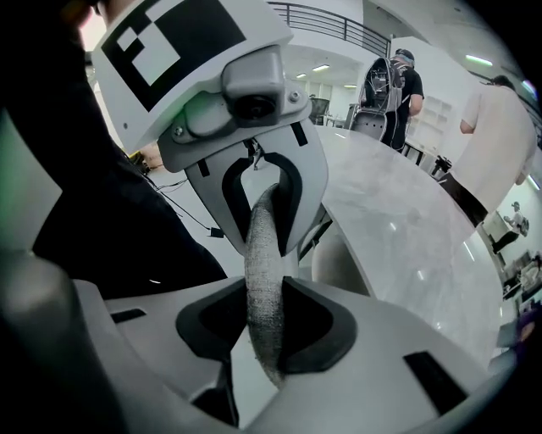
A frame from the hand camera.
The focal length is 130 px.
Q1. Measure how much further back the surface at 332,149 is relative to the surface at 307,201. Use mm.
A1. 263 mm farther.

Q2. farther from camera: the surface at 334,191 or the surface at 325,131?
A2. That's the surface at 325,131.

Q3. How far away from the viewer does the surface at 299,215 sit? Use mm.
A3. The camera is 121 mm from the surface at 299,215.

Q4. Estimate the real-world distance between the surface at 325,131 and the surface at 331,182. Use mm.
A4. Estimated: 541 mm.

Q5. Quick one: depth of the surface at 280,159? Use mm.
A5. The camera is 116 mm from the surface at 280,159.

Q6. Distance of the surface at 299,215 relative to the surface at 307,201? Use mm.
A6. Around 16 mm, point to point.

